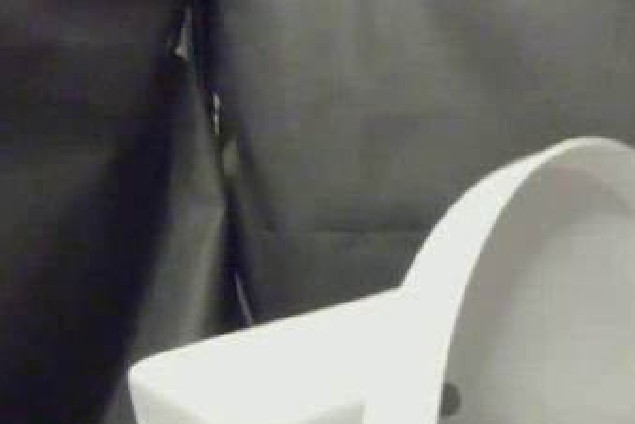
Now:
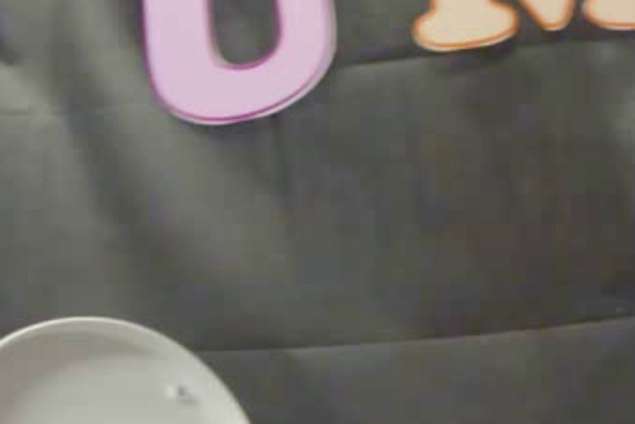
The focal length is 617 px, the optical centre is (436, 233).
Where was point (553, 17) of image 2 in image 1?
out of view
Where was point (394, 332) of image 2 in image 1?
out of view
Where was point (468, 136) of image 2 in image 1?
out of view
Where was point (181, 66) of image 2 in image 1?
out of view
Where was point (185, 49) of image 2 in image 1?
out of view
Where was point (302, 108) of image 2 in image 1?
out of view
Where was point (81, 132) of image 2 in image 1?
out of view
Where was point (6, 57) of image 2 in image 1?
out of view
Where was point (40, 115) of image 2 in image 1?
out of view
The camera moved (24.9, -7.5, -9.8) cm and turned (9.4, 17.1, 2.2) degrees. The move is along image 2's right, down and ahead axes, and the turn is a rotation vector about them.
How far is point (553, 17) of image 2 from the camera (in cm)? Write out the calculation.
In image 1: out of view, so can't triangulate
Depth ≈ 61.7 cm
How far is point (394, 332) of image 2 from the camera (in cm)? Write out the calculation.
In image 1: out of view, so can't triangulate
Depth ≈ 65.9 cm
